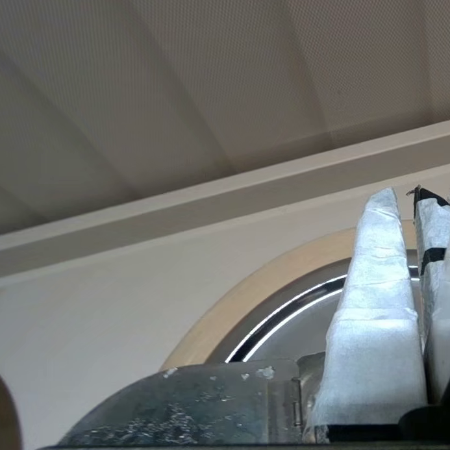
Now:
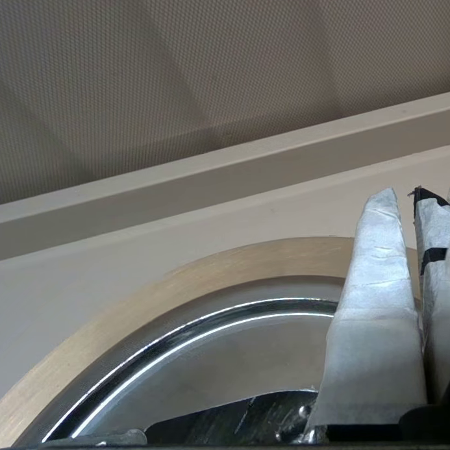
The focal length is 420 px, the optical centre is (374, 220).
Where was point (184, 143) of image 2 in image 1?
[306, 144]
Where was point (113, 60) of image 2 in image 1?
[268, 80]
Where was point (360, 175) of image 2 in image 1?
[448, 171]
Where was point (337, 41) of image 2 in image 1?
[435, 61]
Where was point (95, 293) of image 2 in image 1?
[245, 261]
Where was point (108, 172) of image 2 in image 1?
[246, 167]
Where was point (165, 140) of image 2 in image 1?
[292, 142]
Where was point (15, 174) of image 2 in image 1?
[182, 168]
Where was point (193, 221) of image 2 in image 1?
[316, 207]
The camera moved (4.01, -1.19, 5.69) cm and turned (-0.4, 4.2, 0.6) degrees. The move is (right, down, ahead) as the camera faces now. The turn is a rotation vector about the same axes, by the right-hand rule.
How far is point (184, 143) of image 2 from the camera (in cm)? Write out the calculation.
Match in image 1: (306, 144)
Lens distortion: small
Without the rotation = (306, 144) rotated by (0.4, -4.2, -0.6) degrees = (273, 141)
Disparity in x = 273 − 184 = 89 px
Pixels from centre = 273 − 374 = -101 px
Depth = (focal length × move right − pixels from centre × move ahead) / disparity = (420 × 4.01 − (-101) × 5.69) / 89 = (1684.2 − (-574.69)) / 89 = 2258.89 / 89 = 25.4 cm
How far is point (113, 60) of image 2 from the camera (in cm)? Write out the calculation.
Match in image 1: (268, 80)
Lens distortion: small
Without the rotation = (268, 80) rotated by (0.4, -4.2, -0.6) degrees = (233, 75)
Disparity in x = 233 − 113 = 120 px
Pixels from centre = 233 − 374 = -141 px
Depth = (focal length × move right − pixels from centre × move ahead) / disparity = (420 × 4.01 − (-141) × 5.69) / 120 = (1684.2 − (-802.29)) / 120 = 2486.49 / 120 = 20.7 cm
